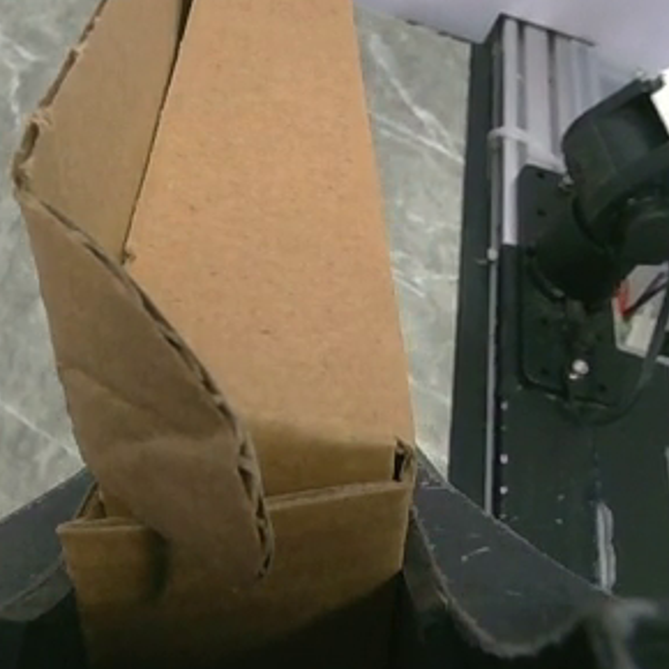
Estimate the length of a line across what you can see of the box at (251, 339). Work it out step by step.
Physical span ≈ 3.4 cm
Opposite edges: (57, 365), (398, 321)
Apparent span = √((398 - 57)² + (365 - 321)²) = 344 px
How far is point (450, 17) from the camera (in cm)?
80.7
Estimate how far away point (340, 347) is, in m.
0.09
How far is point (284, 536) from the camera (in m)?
0.08
